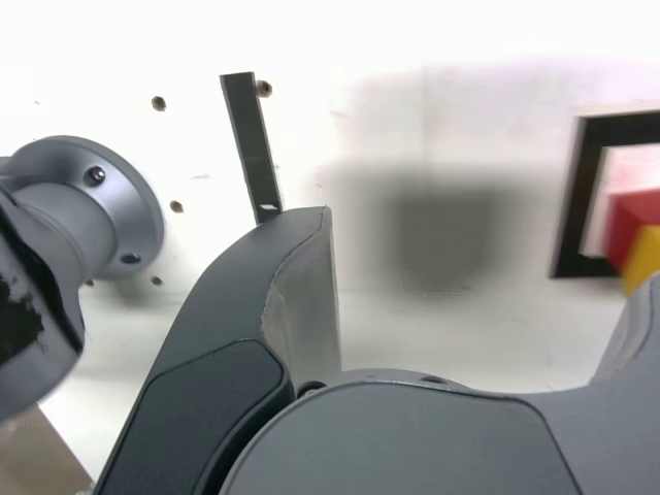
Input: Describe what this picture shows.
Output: A grey robot gripper is seen from its wrist camera over a white surface, with red and yellow blocks by a black frame at the right and a grey flanged mechanical part at the left.
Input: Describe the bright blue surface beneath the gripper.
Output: The surface is white rather than blue, and it has a few small holes in it.
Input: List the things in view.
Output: In view are a grey gripper, a grey flanged part, a dark strip, a black frame, a red block and a yellow block.
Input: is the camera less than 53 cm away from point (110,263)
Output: Yes.
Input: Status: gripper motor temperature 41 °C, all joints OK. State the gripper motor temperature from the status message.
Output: 41 °C
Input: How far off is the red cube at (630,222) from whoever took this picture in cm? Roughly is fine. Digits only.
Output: 21
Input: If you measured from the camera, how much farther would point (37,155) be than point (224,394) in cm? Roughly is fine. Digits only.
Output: 18
